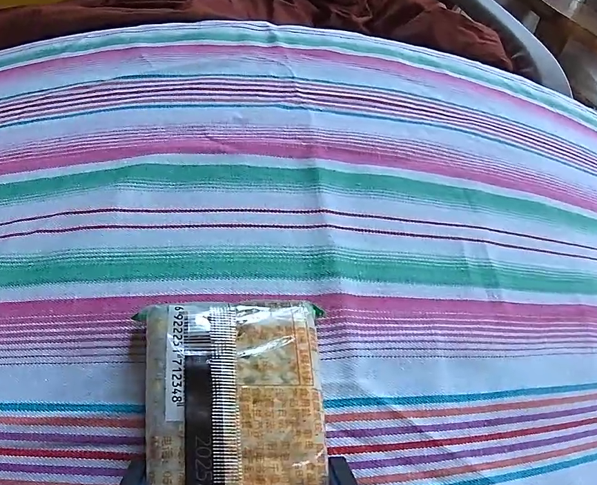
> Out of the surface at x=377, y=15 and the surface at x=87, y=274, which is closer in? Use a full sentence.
In the depth comparison of the surface at x=377, y=15 and the surface at x=87, y=274, the closer one is the surface at x=87, y=274.
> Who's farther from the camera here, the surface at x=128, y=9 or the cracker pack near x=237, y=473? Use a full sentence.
Comparing the surface at x=128, y=9 with the cracker pack near x=237, y=473, the object at greater depth is the surface at x=128, y=9.
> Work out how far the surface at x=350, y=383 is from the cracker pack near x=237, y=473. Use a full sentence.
From the surface at x=350, y=383 to the cracker pack near x=237, y=473 it is 52 mm.
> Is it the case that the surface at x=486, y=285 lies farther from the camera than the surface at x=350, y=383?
Yes.
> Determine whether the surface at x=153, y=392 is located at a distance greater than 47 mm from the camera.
Yes.
